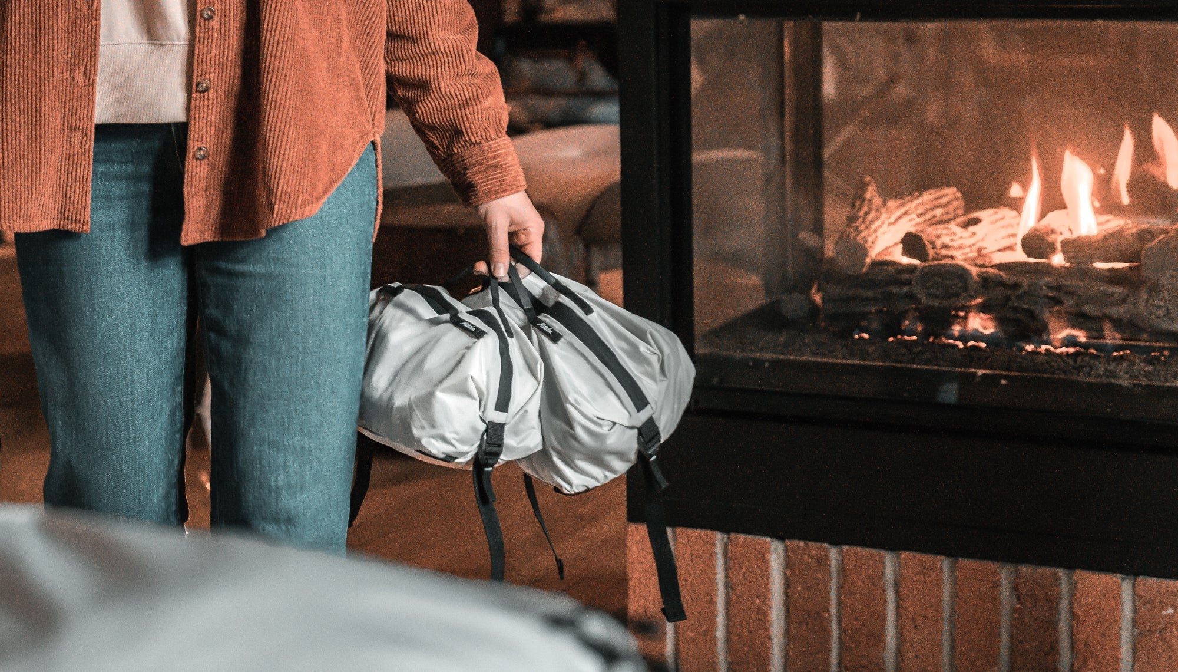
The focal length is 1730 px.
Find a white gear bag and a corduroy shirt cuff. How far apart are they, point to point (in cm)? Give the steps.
White gear bag: at (601, 394), depth ≈ 216.7 cm
Corduroy shirt cuff: at (484, 172), depth ≈ 212.5 cm
Offset across the image ≈ 30.8 cm
Depth offset = 216.7 - 212.5 = 4.2 cm
Total distance = √(offset across the image² + depth offset²) = √(30.8² + 4.2²) = 31.1 cm
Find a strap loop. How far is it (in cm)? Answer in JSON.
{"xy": [540, 521], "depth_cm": 231.7}
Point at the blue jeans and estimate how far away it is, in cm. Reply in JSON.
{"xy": [246, 343], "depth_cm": 188.8}
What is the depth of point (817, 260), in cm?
265.5
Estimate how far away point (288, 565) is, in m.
1.195
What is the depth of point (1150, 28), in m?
2.385
